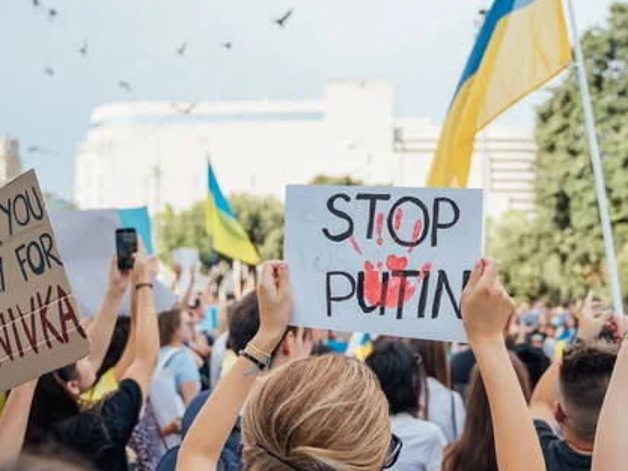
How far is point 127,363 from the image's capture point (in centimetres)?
416

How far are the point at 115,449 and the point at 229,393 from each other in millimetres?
1223

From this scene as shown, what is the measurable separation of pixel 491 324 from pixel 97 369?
2.30 m

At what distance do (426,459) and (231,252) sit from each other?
24.1 ft

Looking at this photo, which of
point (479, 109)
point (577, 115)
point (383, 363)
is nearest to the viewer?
point (383, 363)

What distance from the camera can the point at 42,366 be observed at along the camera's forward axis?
7.92 feet

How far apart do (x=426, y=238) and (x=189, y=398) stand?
3219 millimetres

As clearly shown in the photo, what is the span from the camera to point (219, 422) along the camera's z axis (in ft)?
6.94

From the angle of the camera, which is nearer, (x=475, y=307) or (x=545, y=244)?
(x=475, y=307)

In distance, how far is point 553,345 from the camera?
10.4 m

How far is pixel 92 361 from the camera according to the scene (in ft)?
12.3

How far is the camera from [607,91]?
25.4 metres

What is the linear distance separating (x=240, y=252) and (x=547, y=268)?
1846cm

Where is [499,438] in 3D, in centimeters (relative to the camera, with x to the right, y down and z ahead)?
(42, 46, 190)

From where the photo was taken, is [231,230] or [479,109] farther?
[231,230]

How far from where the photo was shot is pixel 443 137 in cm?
605

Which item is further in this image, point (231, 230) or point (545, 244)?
point (545, 244)

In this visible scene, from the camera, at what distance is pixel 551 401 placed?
10.3 feet

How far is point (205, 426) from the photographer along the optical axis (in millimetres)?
2110

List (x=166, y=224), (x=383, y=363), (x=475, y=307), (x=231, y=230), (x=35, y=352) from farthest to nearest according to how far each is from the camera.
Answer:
1. (x=166, y=224)
2. (x=231, y=230)
3. (x=383, y=363)
4. (x=35, y=352)
5. (x=475, y=307)

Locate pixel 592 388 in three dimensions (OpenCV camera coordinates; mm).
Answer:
(872, 481, 2633)

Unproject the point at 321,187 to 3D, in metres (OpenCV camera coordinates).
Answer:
(0.02, -0.14, 2.52)

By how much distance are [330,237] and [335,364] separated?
75cm
